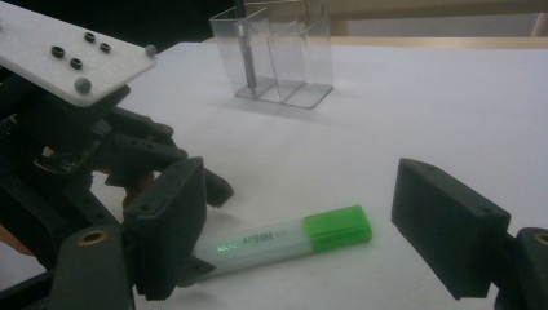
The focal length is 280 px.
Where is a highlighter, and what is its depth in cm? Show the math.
Pixel: (291, 238)
Endpoints: (201, 259), (368, 222)
Span in pixels = √((368 - 201)² + (259 - 222)²) = 171 px
Physical span ≈ 10.8 cm
Depth = focal length · physical span / span in pixels = 280 · 10.8 / 171 = 17.7 cm
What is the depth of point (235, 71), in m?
0.36
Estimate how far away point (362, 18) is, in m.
1.60
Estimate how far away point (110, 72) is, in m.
0.13
